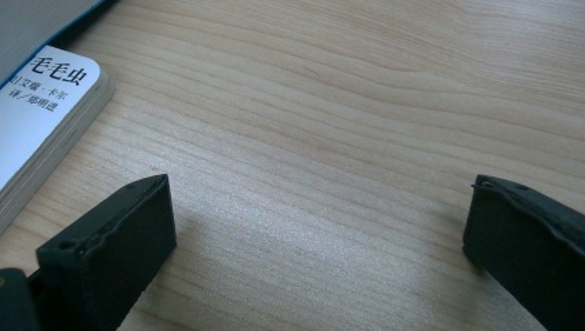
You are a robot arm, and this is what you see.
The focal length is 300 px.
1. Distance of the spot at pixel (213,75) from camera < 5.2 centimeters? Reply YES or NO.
NO
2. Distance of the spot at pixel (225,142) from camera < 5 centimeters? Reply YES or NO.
NO
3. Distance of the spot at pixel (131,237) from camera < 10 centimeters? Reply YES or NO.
YES
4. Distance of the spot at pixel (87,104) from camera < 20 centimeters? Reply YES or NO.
YES
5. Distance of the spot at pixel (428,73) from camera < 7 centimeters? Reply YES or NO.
NO
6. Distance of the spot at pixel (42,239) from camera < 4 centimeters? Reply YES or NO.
NO
